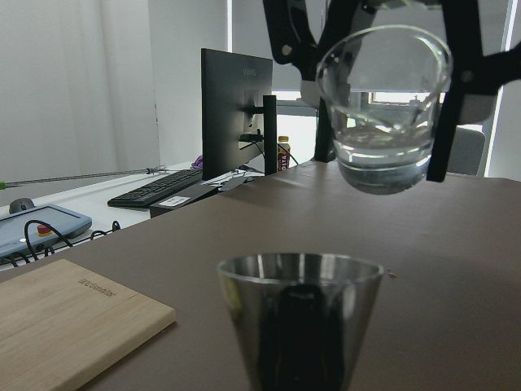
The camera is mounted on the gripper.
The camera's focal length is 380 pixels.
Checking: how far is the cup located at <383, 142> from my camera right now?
The cup located at <383, 142> sits about 14.7 cm away.

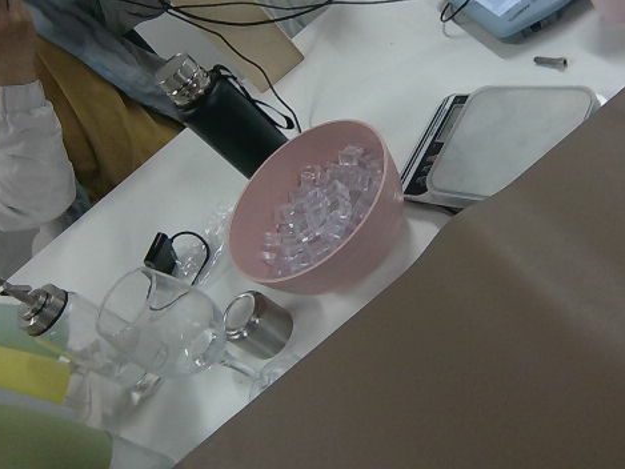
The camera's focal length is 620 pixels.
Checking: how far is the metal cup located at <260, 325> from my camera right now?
The metal cup located at <260, 325> sits about 61.6 cm away.

